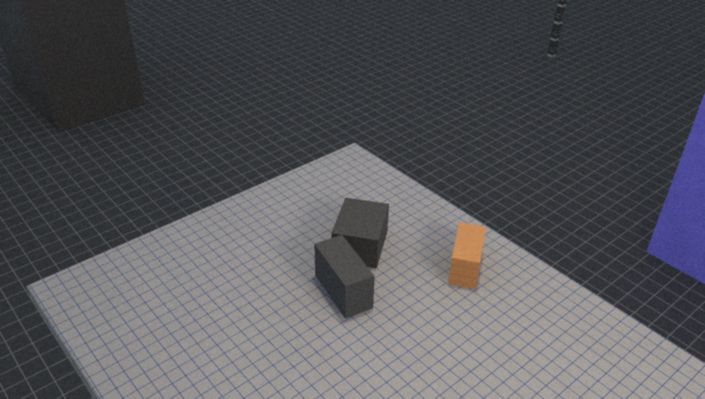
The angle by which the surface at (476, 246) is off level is 0 deg.
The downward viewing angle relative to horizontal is 37 deg.
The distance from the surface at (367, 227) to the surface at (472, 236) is 15.0 centimetres.
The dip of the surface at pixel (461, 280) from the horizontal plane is 90 deg.
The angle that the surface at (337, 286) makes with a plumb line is 0 deg.
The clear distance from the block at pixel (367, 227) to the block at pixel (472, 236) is 10.4 centimetres.
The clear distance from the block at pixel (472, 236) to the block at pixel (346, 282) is 11.7 centimetres.
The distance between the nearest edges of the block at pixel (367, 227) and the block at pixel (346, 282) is 0.7 centimetres.
